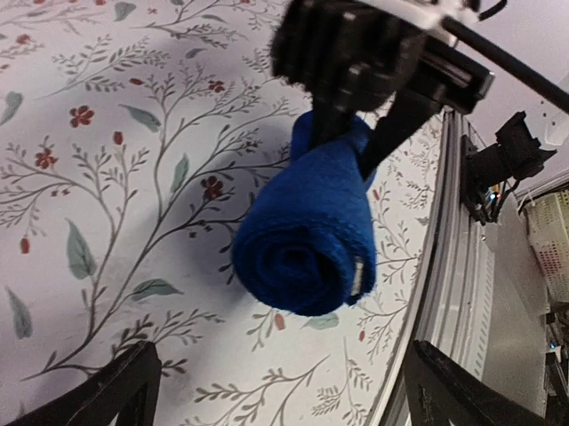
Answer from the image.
Relative to the gripper's fingertips, the blue towel @ [303, 246] is positioned 0.3 inches right, 1.1 inches up and 1.2 inches forward.
